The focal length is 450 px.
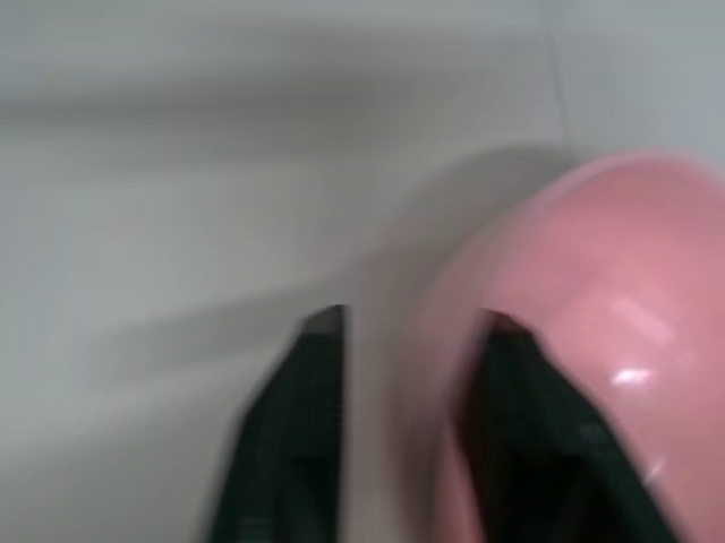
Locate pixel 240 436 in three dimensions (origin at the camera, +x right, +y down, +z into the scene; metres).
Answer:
(-0.017, 0.025, 0.066)

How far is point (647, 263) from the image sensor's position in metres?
0.132

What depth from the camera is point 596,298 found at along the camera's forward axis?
13.5 centimetres

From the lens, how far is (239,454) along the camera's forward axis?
6.4 cm

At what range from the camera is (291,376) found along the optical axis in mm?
72

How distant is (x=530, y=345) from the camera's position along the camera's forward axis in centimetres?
7.6

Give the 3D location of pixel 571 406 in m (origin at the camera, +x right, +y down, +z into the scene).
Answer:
(0.033, 0.021, 0.068)

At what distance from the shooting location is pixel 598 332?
139mm

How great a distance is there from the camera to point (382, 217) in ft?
0.439

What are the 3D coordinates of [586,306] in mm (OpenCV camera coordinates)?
(70, 11, 135)

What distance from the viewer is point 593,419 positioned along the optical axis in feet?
0.223

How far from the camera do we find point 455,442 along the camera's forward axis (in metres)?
0.079
